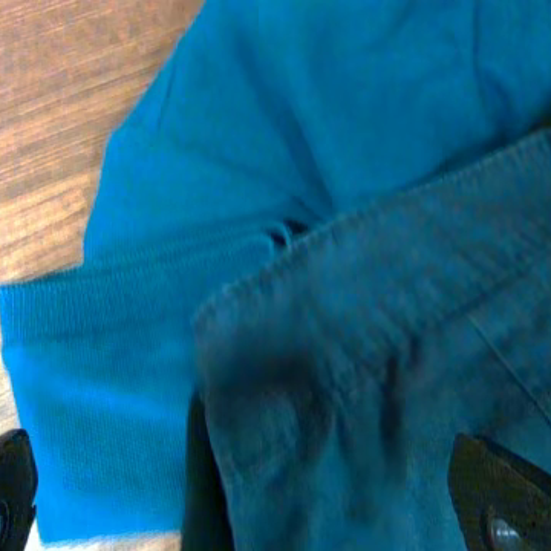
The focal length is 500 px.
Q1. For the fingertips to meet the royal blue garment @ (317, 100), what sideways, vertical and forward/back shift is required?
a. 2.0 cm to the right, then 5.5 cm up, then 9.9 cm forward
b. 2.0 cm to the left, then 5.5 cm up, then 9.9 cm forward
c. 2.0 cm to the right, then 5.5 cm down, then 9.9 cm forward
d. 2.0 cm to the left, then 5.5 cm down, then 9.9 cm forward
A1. a

